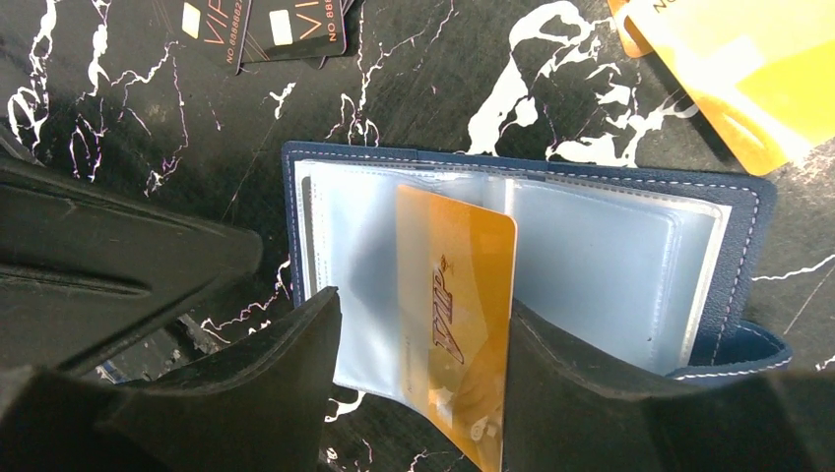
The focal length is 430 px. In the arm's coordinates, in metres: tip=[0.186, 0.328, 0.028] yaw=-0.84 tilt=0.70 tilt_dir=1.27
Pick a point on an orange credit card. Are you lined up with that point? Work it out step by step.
Orange credit card: at (456, 236)
Going straight down, the gripper lands at: (412, 294)
Error right in the picture ≈ 0.018 m
Error up in the picture ≈ 0.025 m
Picture right, in the arm's axes = (cos(yaw), sin(yaw)) = (cos(-0.84), sin(-0.84)) = (0.667, -0.745)
Picture up, in the arm's axes = (-sin(yaw), cos(yaw)) = (0.745, 0.667)
Move = error right × picture right + error up × picture up = 0.018 × (0.667, -0.745) + 0.025 × (0.745, 0.667) = (0.031, 0.003) m
Goal = tip + move = (0.186, 0.328) + (0.031, 0.003) = (0.217, 0.331) m
Length of the move = √(0.031² + 0.003²) = 0.031 m
Lined up (within 0.02 m)? 0.031 ≥ 0.02, so no
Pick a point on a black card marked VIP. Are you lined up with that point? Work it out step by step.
Black card marked VIP: at (296, 27)
Going straight down, the gripper lands at: (412, 294)
Error right in the picture ≈ -0.047 m
Error up in the picture ≈ 0.090 m
Picture right, in the arm's axes = (cos(yaw), sin(yaw)) = (cos(-0.84), sin(-0.84)) = (0.667, -0.745)
Picture up, in the arm's axes = (-sin(yaw), cos(yaw)) = (0.745, 0.667)
Move = error right × picture right + error up × picture up = -0.047 × (0.667, -0.745) + 0.090 × (0.745, 0.667) = (0.036, 0.095) m
Goal = tip + move = (0.186, 0.328) + (0.036, 0.095) = (0.222, 0.423) m
Length of the move = √(0.036² + 0.095²) = 0.102 m
Lined up (within 0.02 m)? 0.102 ≥ 0.02, so no
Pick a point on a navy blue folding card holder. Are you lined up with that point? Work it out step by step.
Navy blue folding card holder: at (738, 349)
Going straight down, the gripper lands at: (412, 294)
Error right in the picture ≈ 0.099 m
Error up in the picture ≈ -0.006 m
Picture right, in the arm's axes = (cos(yaw), sin(yaw)) = (cos(-0.84), sin(-0.84)) = (0.667, -0.745)
Picture up, in the arm's axes = (-sin(yaw), cos(yaw)) = (0.745, 0.667)
Move = error right × picture right + error up × picture up = 0.099 × (0.667, -0.745) + (-0.006) × (0.745, 0.667) = (0.062, -0.078) m
Goal = tip + move = (0.186, 0.328) + (0.062, -0.078) = (0.248, 0.250) m
Length of the move = √(0.062² + (-0.078)²) = 0.100 m
Lined up (within 0.02 m)? 0.100 ≥ 0.02, so no
